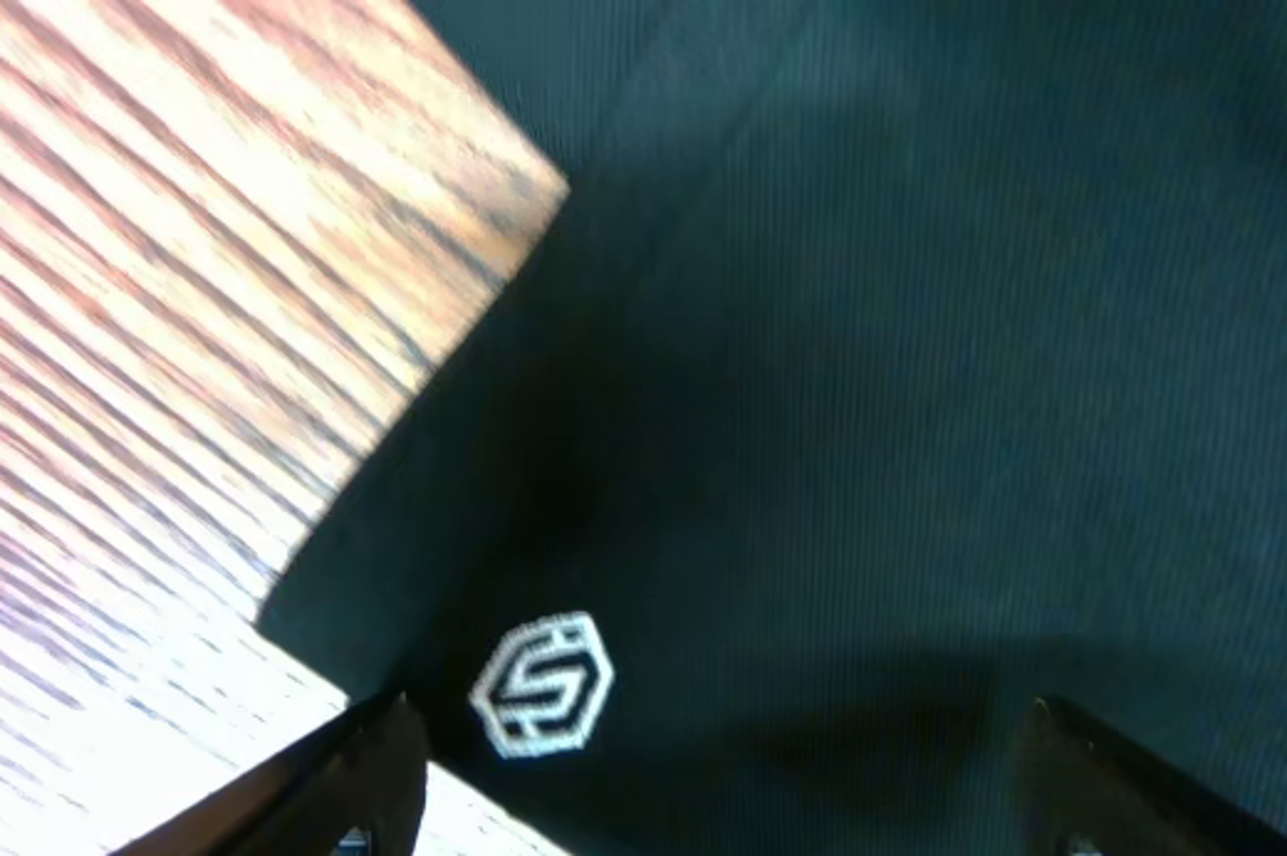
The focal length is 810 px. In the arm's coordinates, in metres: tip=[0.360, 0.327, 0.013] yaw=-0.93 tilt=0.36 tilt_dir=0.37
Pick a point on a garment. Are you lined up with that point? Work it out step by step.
Garment: pixel (966, 399)
Spot straight below the gripper: (704, 692)
Offset right in the picture ~ 0.035 m
Offset up in the picture ~ 0.040 m
Picture right, in the arm's axes = (cos(yaw), sin(yaw)) = (cos(-0.93), sin(-0.93)) = (0.598, -0.802)
Picture up, in the arm's axes = (-sin(yaw), cos(yaw)) = (0.802, 0.598)
Move = offset right * picture right + offset up * picture up = 0.035 * (0.598, -0.802) + 0.040 * (0.802, 0.598) = (0.053, -0.004) m
Target = tip + move = (0.360, 0.327) + (0.053, -0.004) = (0.413, 0.323) m
Distance to move = sqrt(0.053**2 + (-0.004)**2) = 0.053 m
Lined up (within 0.02 m)? 0.053 >= 0.02, so no
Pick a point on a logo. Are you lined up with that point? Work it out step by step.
Logo: pixel (538, 696)
Spot straight below the gripper: (704, 692)
Offset right in the picture ~ -0.021 m
Offset up in the picture ~ 0.000 m
Picture right, in the arm's axes = (cos(yaw), sin(yaw)) = (cos(-0.93), sin(-0.93)) = (0.598, -0.802)
Picture up, in the arm's axes = (-sin(yaw), cos(yaw)) = (0.802, 0.598)
Move = offset right * picture right + offset up * picture up = -0.021 * (0.598, -0.802) + 0.000 * (0.802, 0.598) = (-0.013, 0.017) m
Target = tip + move = (0.360, 0.327) + (-0.013, 0.017) = (0.347, 0.344) m
Distance to move = sqrt((-0.013)**2 + 0.017**2) = 0.021 m
Lined up (within 0.02 m)? 0.021 >= 0.02, so no
